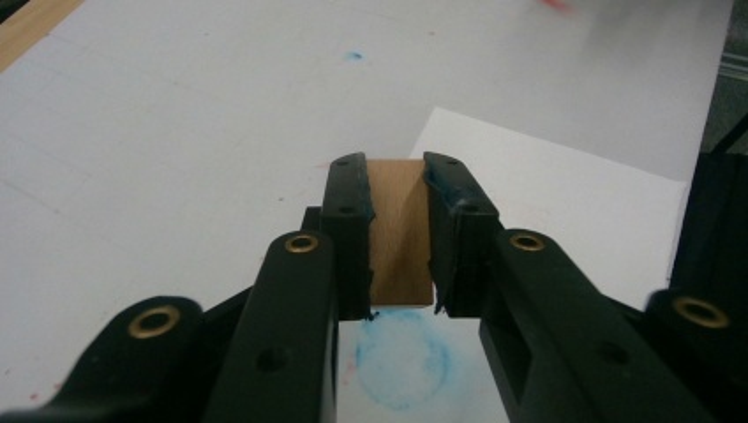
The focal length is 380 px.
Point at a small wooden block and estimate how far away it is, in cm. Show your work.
Position in the image: (397, 230)
Edges: (397, 160), (401, 304)
Size in pixels = sqrt((401 - 397)**2 + (304 - 160)**2) = 144 px
Real size ~ 4.0 cm
Distance = focal length * real size / size in pixels = 380 * 4.0 / 144 = 10.6 cm
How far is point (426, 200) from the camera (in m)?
0.106
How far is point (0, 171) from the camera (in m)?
0.269
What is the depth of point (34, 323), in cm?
21.6
